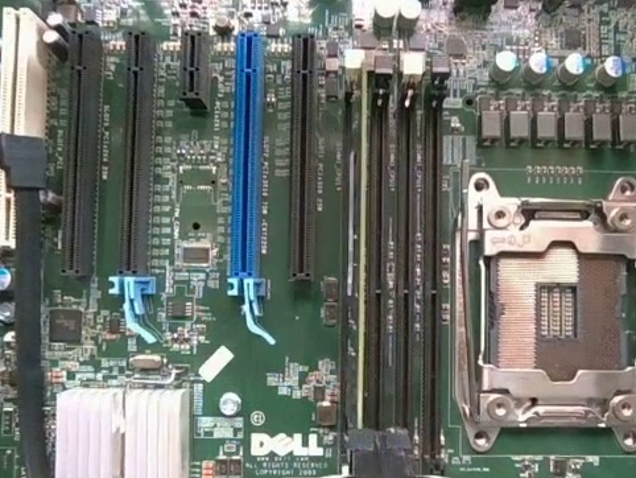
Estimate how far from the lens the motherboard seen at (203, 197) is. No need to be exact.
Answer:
Around 8 in.
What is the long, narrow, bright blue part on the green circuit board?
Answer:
A PCIe expansion slot
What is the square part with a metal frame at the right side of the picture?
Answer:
It is an empty CPU socket.
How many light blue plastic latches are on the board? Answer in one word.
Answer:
Two
